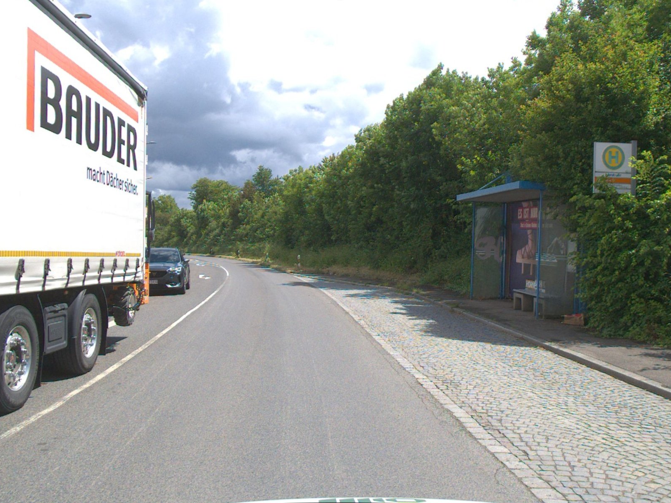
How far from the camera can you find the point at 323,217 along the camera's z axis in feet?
158

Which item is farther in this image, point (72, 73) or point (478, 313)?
point (478, 313)

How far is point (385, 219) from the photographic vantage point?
3247cm

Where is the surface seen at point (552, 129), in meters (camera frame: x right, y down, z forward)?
(4.79, -2.57, 14.92)

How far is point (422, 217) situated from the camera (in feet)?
95.7

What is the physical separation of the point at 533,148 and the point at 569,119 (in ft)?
2.82

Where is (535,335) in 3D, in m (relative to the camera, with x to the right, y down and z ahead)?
(3.57, 1.43, 12.07)

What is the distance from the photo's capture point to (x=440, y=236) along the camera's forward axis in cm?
2900

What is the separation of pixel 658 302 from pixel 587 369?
3.34 metres

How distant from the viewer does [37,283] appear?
21.8ft

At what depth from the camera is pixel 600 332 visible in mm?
12026

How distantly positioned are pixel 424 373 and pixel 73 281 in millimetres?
4294

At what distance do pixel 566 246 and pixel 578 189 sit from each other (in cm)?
255

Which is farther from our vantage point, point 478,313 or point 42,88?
point 478,313

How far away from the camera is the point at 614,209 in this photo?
12.1 metres

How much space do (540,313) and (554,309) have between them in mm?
357

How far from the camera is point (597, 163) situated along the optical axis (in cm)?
1335

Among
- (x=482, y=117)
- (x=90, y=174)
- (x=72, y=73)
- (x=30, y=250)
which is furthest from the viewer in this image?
(x=482, y=117)

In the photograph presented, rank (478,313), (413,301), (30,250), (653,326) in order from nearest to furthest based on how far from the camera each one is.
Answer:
(30,250) → (653,326) → (478,313) → (413,301)

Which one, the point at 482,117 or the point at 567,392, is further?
the point at 482,117

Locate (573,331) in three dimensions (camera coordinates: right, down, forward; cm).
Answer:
(437, 140, 1245)

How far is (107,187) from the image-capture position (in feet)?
28.6

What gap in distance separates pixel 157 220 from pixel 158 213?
0.13 m
